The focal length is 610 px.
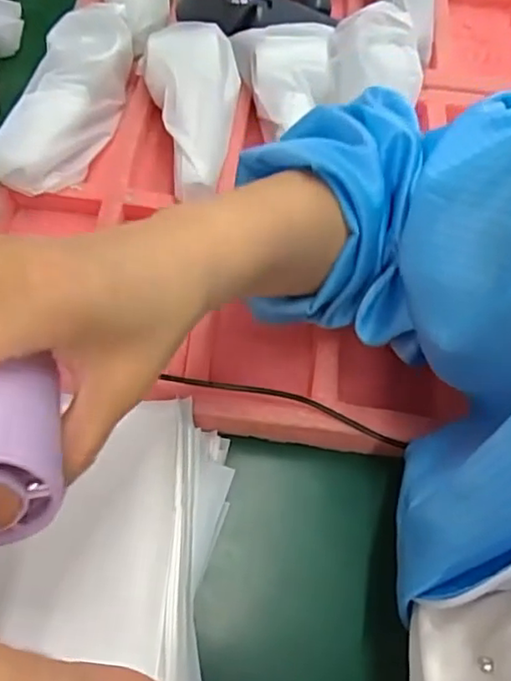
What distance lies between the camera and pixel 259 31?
503 mm

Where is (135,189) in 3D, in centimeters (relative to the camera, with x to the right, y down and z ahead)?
(-9.1, -11.2, 45.6)

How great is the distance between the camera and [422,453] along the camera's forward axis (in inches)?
14.15

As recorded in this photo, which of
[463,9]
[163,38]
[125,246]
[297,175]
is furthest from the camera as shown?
[463,9]

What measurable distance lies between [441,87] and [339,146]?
272mm

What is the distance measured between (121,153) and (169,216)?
0.25m

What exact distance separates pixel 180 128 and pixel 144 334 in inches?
11.28

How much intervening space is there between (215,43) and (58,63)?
12.2 cm

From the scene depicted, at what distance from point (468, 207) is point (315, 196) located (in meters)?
0.08

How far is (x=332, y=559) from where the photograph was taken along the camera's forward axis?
1.305 ft

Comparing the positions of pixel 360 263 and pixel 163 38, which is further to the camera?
pixel 163 38

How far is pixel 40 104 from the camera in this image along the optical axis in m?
0.45

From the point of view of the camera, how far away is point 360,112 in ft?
1.18

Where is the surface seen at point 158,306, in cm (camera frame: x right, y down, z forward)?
(-3.6, -1.2, 22.0)

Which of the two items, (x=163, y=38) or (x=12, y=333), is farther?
(x=163, y=38)

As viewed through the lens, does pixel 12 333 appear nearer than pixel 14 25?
Yes

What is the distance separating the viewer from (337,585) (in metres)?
0.39

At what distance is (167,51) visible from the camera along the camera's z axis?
0.48 meters

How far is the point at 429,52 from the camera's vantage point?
560 millimetres

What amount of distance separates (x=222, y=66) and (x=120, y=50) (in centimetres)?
7.9

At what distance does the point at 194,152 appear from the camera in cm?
45.4

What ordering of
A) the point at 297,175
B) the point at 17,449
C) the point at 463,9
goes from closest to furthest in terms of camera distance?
the point at 17,449 < the point at 297,175 < the point at 463,9

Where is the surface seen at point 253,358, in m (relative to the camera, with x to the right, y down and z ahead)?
(-0.003, 0.013, 0.416)
